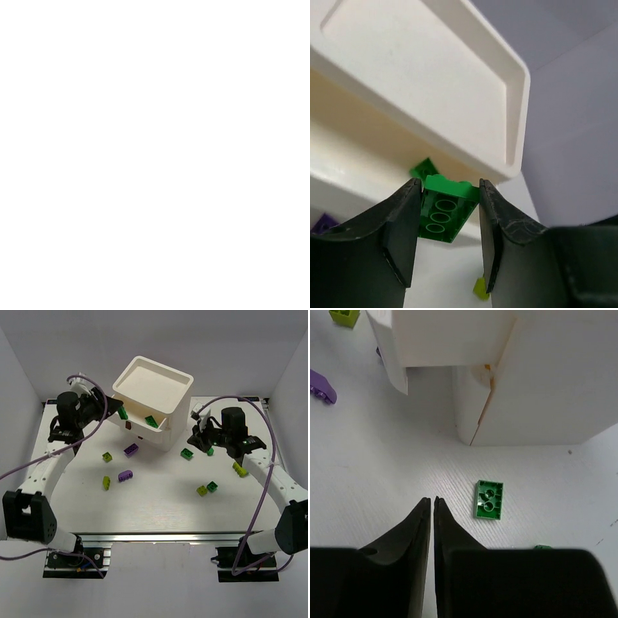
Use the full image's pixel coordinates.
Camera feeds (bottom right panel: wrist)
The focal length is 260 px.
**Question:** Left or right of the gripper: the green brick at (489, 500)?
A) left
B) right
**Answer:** B)

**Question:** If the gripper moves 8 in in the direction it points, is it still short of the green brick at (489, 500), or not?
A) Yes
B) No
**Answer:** B)

